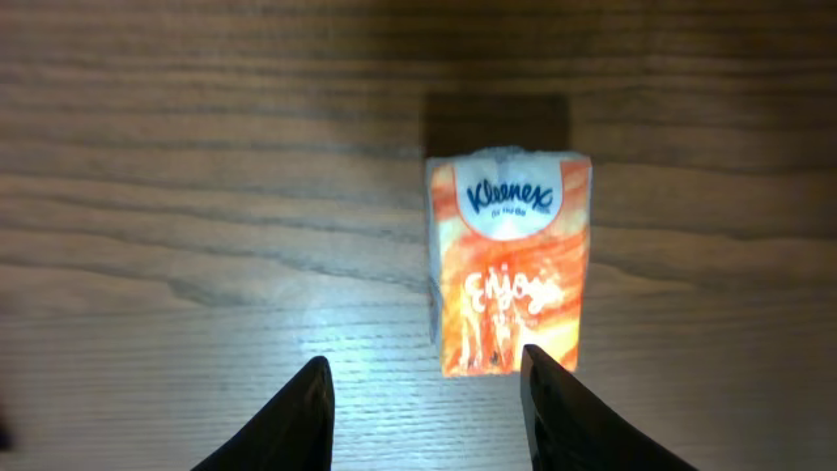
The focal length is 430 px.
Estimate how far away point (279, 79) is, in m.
0.15
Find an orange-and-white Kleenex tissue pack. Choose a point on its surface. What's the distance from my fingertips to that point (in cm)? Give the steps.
Where the fingertips would meet: at (413, 389), depth: about 9.5 cm
Orange-and-white Kleenex tissue pack: at (510, 194), depth: about 13.0 cm
Ahead = object depth - fingertip depth = 13.0 - 9.5 = 3.5 cm
Right of the fingertips: about 3.0 cm
Down from the fingertips: about -4.7 cm
Distance = sqrt(ahead^2 + right^2 + down^2) = sqrt(3.5^2 + 3.0^2 + (-4.7)^2) = 6.6 cm
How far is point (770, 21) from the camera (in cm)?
15.2
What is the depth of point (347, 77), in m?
0.15
